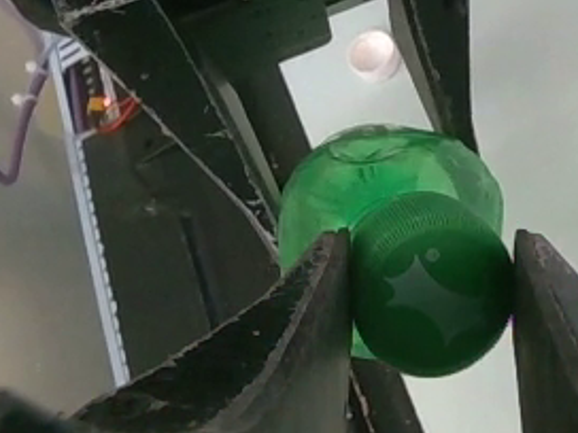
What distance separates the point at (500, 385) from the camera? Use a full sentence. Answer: The point at (500, 385) sits 42.0 centimeters from the camera.
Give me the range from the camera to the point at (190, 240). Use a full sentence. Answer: The point at (190, 240) lies at roughly 53.3 centimeters from the camera.
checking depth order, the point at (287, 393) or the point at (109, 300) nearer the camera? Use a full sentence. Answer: Of the point at (287, 393) and the point at (109, 300), the one in front from the camera's view is the point at (287, 393).
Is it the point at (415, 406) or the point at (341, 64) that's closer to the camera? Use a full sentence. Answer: Of the point at (415, 406) and the point at (341, 64), the shallower in depth is the point at (415, 406).
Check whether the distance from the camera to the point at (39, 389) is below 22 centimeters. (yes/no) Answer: no
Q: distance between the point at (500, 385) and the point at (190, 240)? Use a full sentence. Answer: distance from the point at (500, 385) to the point at (190, 240) is roughly 21.4 centimeters
